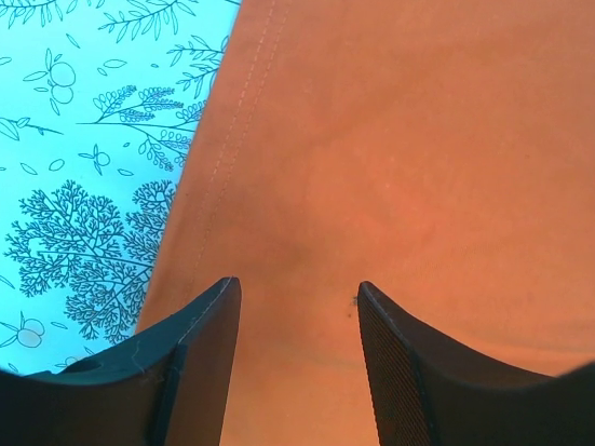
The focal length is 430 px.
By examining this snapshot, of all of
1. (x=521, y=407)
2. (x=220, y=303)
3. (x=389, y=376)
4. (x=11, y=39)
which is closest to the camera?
(x=521, y=407)

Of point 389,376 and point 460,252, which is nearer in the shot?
point 389,376

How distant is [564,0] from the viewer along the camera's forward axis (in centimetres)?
17.8

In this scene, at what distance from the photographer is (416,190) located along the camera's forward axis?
19.0 centimetres

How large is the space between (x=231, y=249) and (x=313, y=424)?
0.10 m

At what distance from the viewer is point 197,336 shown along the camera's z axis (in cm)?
9.2

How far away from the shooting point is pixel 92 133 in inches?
7.10

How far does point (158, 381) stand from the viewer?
6.8 cm

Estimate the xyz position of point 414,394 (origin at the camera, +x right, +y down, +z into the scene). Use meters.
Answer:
(0.021, 0.030, 0.073)

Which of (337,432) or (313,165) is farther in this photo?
(337,432)

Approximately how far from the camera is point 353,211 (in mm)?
191

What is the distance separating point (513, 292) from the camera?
201mm

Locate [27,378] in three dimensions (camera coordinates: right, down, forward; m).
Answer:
(-0.026, 0.015, 0.040)

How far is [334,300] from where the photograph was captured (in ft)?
0.65

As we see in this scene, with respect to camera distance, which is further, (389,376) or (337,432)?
(337,432)

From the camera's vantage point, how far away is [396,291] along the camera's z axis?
0.20 m

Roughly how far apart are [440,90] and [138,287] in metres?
0.16

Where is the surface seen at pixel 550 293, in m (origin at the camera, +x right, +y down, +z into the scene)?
(0.123, 0.034, 0.202)

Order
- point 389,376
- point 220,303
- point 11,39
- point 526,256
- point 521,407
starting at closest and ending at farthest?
point 521,407, point 389,376, point 220,303, point 11,39, point 526,256

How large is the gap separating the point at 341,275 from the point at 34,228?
0.458 ft

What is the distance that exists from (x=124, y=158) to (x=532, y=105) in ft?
0.59

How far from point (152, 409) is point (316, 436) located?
0.562 feet

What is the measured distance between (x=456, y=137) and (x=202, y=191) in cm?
11.4
